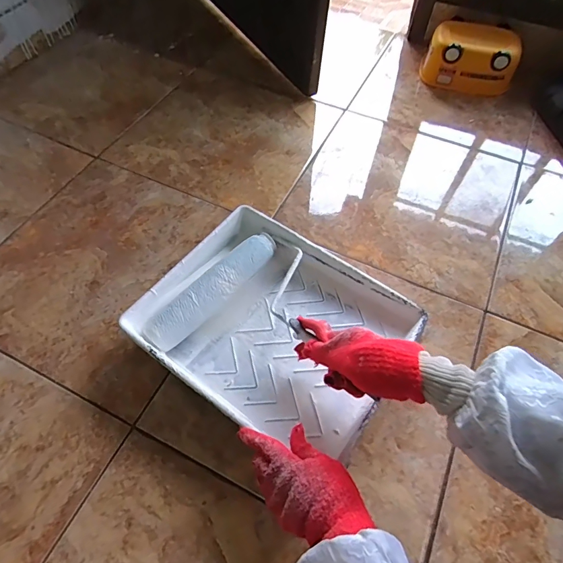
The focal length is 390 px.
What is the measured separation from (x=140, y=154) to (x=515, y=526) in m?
0.891

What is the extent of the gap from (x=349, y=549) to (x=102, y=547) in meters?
0.318

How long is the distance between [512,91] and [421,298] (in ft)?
2.124

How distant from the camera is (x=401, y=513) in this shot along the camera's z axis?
487mm

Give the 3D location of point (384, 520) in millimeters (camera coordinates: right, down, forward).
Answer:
(129, 299, 484)

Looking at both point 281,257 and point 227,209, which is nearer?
point 281,257

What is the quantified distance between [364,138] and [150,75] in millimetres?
556

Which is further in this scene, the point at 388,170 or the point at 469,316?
the point at 388,170

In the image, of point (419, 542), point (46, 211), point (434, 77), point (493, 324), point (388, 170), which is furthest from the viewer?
point (434, 77)

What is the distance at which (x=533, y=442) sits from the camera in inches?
13.24

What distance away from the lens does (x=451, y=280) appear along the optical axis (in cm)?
67.0

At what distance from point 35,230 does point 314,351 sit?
0.576 meters

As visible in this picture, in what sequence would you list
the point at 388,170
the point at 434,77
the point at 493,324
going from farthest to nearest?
the point at 434,77
the point at 388,170
the point at 493,324

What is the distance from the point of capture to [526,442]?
1.117 ft

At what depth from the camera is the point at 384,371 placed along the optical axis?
40.2cm

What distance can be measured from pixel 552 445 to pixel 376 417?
9.71 inches

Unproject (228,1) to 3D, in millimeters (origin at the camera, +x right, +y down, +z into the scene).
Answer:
(-142, -755, 1042)

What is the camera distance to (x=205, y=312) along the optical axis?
1.890 feet

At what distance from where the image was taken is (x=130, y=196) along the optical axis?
0.759m

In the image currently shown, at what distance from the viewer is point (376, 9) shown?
126.5 centimetres

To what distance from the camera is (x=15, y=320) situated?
0.613 metres

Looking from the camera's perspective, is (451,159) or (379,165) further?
(451,159)

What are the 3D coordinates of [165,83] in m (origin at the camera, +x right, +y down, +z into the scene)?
(-0.285, -0.486, 0.949)
